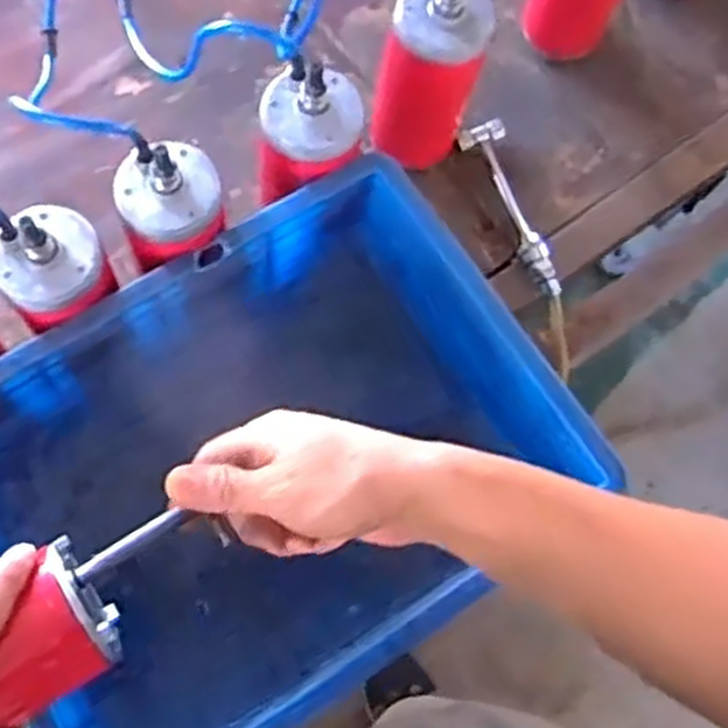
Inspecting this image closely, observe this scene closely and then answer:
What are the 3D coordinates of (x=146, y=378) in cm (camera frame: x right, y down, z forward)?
(-16.3, 1.1, 65.9)

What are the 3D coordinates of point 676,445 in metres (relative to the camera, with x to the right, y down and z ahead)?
(0.545, 0.141, 1.663)

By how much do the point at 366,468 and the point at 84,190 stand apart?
1.494 ft

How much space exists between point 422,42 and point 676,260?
316mm

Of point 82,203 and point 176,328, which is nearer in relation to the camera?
point 176,328

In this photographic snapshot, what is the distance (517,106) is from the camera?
0.875 meters

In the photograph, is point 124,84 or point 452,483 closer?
point 452,483

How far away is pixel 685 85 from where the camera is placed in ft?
2.943

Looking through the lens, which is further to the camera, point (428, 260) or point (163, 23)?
point (163, 23)

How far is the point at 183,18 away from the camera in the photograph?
82.0 centimetres

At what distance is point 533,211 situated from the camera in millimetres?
840

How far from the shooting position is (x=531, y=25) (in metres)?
0.832

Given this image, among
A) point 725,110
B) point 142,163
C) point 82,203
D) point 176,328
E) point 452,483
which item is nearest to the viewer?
point 452,483

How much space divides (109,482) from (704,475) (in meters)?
1.284

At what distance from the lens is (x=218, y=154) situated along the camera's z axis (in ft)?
2.589

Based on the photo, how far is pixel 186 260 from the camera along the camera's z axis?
0.626 m

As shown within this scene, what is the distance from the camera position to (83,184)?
0.783m

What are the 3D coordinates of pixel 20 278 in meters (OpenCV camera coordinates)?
(-0.228, -0.057, 0.574)

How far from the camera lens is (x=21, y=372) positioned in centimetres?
57.9

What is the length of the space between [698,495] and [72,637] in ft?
4.574

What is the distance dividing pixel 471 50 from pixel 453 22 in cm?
2.5

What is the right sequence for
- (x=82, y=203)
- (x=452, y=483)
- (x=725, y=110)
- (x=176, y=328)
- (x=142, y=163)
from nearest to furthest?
(x=452, y=483) → (x=142, y=163) → (x=176, y=328) → (x=82, y=203) → (x=725, y=110)

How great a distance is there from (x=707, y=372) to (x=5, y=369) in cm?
140.6
